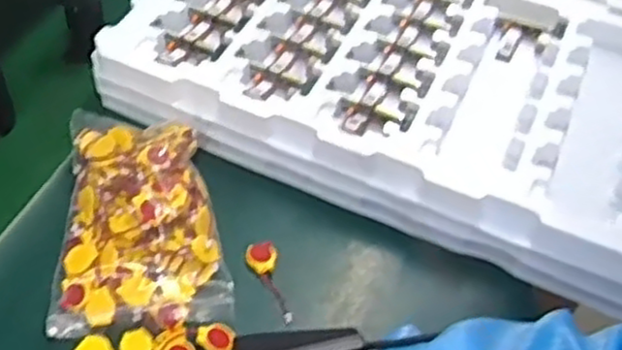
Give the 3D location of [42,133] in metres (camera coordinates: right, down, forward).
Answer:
(-0.232, -0.036, 0.606)

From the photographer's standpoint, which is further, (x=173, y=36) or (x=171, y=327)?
(x=173, y=36)

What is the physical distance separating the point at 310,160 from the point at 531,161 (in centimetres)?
15.2

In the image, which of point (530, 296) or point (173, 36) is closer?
point (530, 296)

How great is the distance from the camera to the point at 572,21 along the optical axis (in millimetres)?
594

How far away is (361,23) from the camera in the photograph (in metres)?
0.580

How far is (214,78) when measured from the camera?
53.1 centimetres

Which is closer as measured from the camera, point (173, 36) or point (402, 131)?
point (402, 131)

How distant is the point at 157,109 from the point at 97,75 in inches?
2.30

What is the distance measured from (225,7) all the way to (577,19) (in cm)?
29.1

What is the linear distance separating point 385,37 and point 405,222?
0.546ft

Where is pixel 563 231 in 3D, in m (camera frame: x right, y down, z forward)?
(0.160, 0.035, 0.467)

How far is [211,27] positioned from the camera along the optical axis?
1.922 feet

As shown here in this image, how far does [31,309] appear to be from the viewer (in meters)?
0.453

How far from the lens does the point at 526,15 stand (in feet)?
1.999

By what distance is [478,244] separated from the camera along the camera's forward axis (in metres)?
0.498

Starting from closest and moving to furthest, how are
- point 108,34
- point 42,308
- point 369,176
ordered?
point 42,308 → point 369,176 → point 108,34

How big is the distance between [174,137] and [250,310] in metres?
0.137

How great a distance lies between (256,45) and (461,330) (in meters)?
0.271

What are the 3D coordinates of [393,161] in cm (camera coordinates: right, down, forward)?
(5.5, -0.9, 48.5)

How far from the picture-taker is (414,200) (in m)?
0.496

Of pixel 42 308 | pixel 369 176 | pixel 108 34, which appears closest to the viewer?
pixel 42 308

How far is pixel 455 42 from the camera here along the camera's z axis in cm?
57.5
